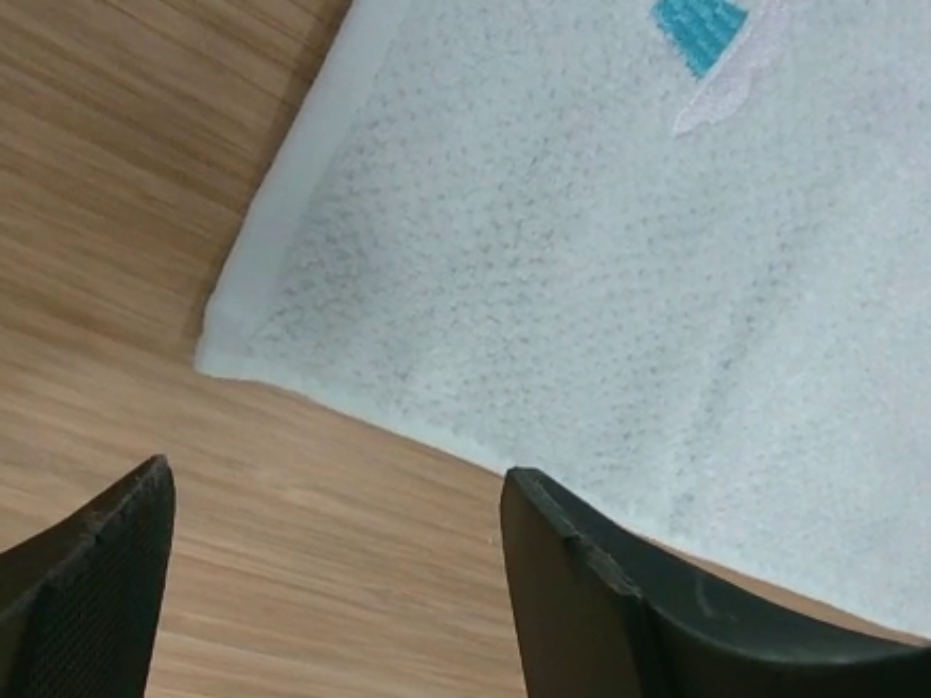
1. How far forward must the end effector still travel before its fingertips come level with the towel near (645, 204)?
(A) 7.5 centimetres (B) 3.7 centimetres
A
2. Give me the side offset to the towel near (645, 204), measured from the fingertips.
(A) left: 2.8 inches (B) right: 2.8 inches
B
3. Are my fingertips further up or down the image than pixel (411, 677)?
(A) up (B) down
A
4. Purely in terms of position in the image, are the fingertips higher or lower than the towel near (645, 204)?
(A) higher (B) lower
B
